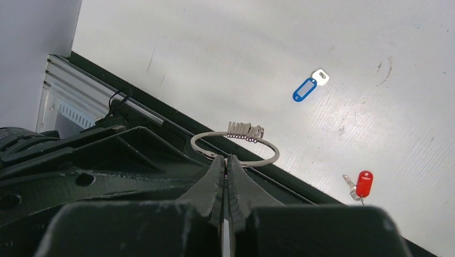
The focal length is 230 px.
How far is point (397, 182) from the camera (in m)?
0.39
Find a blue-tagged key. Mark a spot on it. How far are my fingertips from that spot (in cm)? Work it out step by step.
Where the fingertips would meet: at (225, 158), depth ≈ 14.9 cm
Blue-tagged key: at (318, 80), depth ≈ 39.4 cm
Ahead = object depth - fingertip depth = 39.4 - 14.9 = 24.5 cm
Right of the fingertips ≈ 15.6 cm
Down from the fingertips ≈ -10.4 cm
Distance = √(ahead² + right² + down²) = √(24.5² + 15.6² + (-10.4)²) = 30.9 cm
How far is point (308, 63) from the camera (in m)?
0.39
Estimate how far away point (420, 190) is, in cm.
38.2
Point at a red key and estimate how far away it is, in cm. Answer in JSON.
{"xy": [365, 176], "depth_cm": 40.2}
